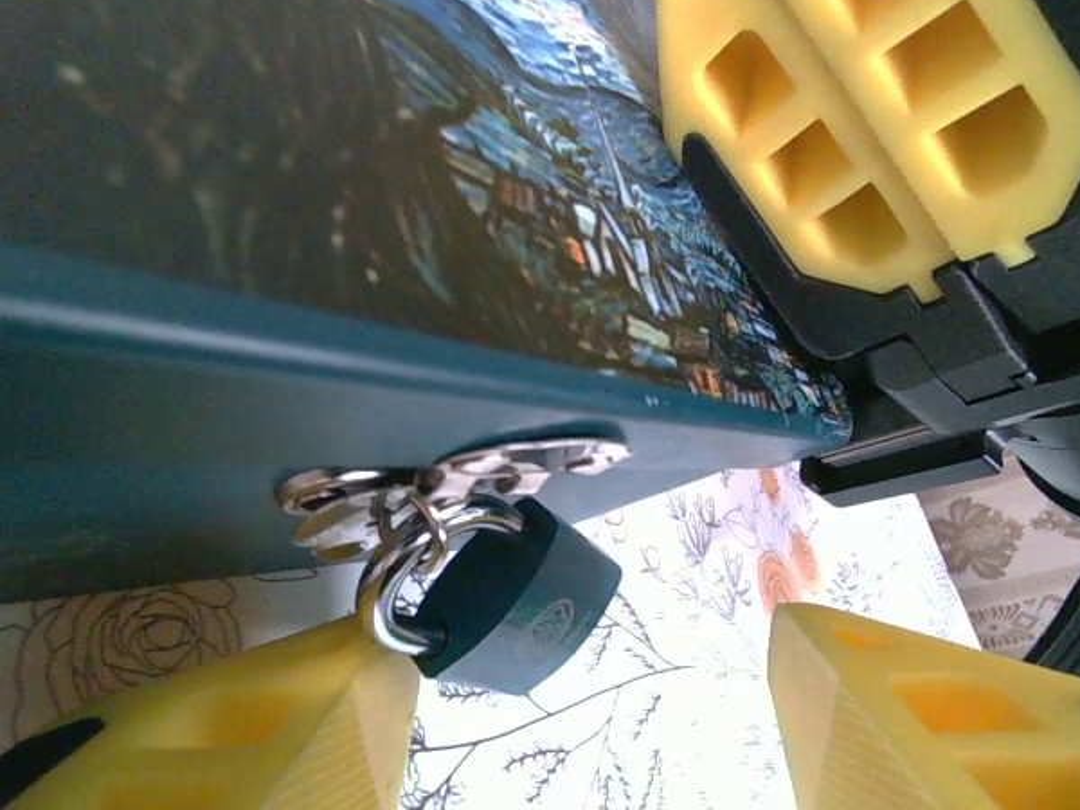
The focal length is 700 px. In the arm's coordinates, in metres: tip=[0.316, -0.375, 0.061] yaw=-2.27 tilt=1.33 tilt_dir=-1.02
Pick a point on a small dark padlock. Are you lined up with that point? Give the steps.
Small dark padlock: at (517, 602)
Going straight down, the gripper lands at: (595, 635)
Error right in the picture ≈ -0.019 m
Error up in the picture ≈ -0.003 m
Picture right, in the arm's axes = (cos(yaw), sin(yaw)) = (cos(-2.27), sin(-2.27)) = (-0.644, -0.765)
Picture up, in the arm's axes = (-sin(yaw), cos(yaw)) = (0.765, -0.644)
Move = error right × picture right + error up × picture up = -0.019 × (-0.644, -0.765) + (-0.003) × (0.765, -0.644) = (0.010, 0.016) m
Target = tip + move = (0.316, -0.375) + (0.010, 0.016) = (0.326, -0.359) m
Length of the move = √(0.010² + 0.016²) = 0.019 m
Lined up (within 0.02 m)? 0.019 < 0.02, so yes
